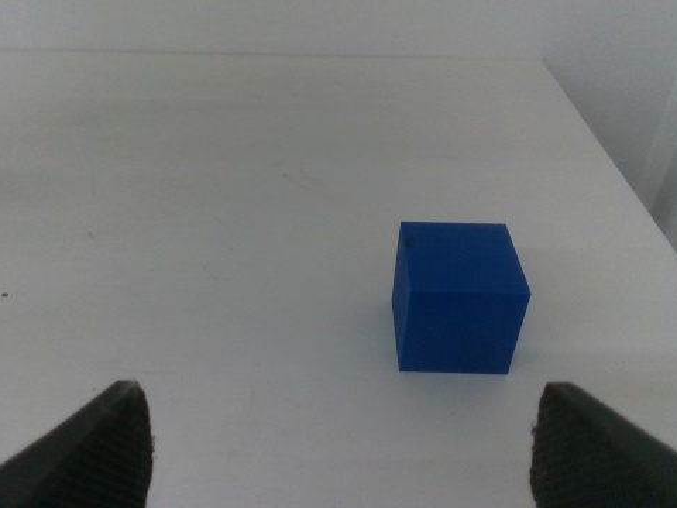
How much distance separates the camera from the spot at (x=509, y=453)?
10.9in.
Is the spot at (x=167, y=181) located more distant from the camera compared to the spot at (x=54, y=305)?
Yes.
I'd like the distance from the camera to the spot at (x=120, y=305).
13.1in.
